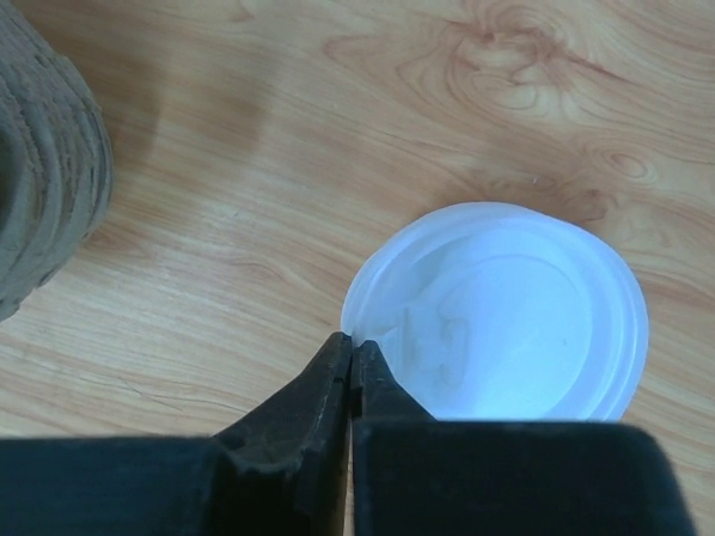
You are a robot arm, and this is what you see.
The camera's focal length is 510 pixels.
Tell me the sideways offset of the lid relative to the end effector. Report lengths in cm. Answer in a sentence.
For the fingers to line up with the lid, the hand should shift 4.3 cm right.
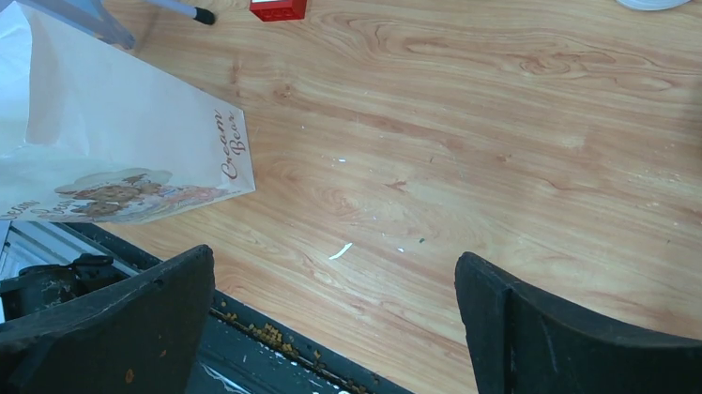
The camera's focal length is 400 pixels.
Tell me the sideways offset of the white paper bag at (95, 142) relative to the end effector. Report lengths in cm. Answer in a sentence.
For the fingers to line up with the white paper bag, the hand should shift 20.2 cm left.
